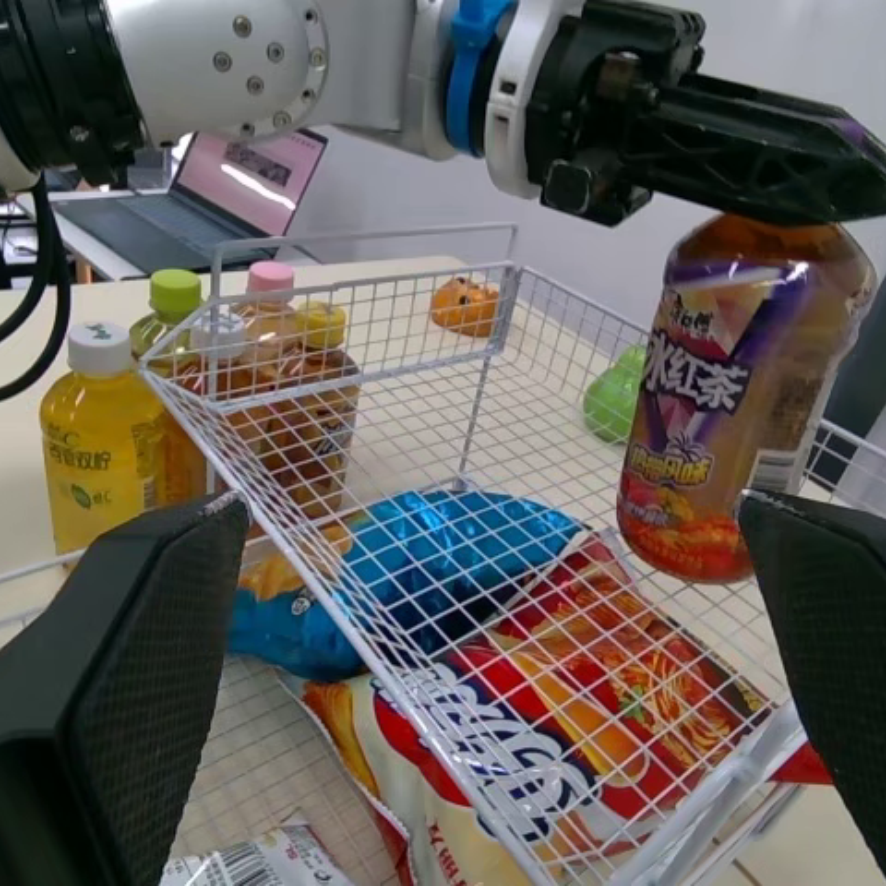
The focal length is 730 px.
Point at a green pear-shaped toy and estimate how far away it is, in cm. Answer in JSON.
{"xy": [610, 401], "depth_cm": 64.1}
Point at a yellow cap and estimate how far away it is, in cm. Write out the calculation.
Pixel: (322, 322)
Opposite edges: (298, 324), (346, 324)
Apparent size = 346 - 298 = 48 px
True size ≈ 2.8 cm
Distance from the camera = focal length * true size / apparent size = 730 * 2.8 / 48 = 42.6 cm
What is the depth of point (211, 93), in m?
0.224
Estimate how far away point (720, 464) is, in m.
0.216
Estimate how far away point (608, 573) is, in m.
0.374
